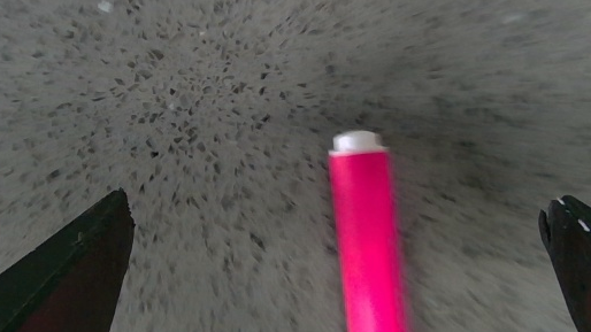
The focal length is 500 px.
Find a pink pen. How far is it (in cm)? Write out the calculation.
Pixel: (365, 205)
Endpoints: (339, 252), (398, 246)
Size in pixels = √((398 − 339)² + (252 − 246)²) = 59 px
Real size ≈ 1.4 cm
Distance = focal length × real size ÷ size in pixels = 500 × 1.4 ÷ 59 = 11.9 cm
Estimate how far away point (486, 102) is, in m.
0.138
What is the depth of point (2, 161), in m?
0.140
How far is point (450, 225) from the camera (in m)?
0.132
